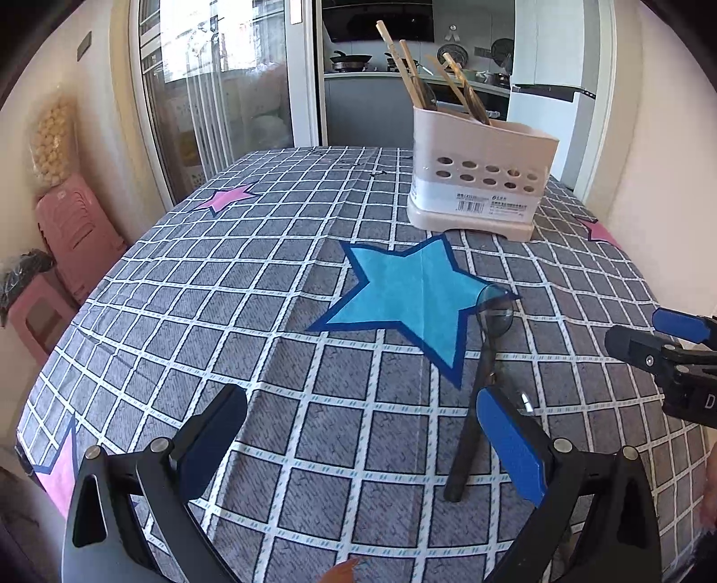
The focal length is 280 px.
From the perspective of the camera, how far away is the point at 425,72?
1.423 metres

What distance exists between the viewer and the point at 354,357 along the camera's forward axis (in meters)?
0.182

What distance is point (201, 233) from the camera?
0.306m

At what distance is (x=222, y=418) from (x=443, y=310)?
17.3 centimetres

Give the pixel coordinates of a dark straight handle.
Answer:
[475, 404]

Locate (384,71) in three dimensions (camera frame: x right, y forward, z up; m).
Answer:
(0.170, 1.525, 1.777)

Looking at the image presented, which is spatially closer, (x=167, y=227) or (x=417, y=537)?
(x=417, y=537)

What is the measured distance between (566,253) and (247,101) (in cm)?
83.6

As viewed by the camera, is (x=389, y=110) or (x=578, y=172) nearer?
(x=578, y=172)

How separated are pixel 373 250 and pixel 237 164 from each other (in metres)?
0.465

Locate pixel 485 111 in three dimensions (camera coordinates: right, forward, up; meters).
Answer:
(0.137, 0.229, 0.217)

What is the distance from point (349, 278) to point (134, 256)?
315 millimetres

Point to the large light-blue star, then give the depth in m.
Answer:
(412,296), 0.220 m

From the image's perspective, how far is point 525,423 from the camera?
0.074m

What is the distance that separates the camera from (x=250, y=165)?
1.649ft

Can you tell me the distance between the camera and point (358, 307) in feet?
0.698

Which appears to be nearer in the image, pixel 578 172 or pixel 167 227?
pixel 167 227

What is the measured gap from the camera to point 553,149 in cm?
19.5

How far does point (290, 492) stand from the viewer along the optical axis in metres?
0.121
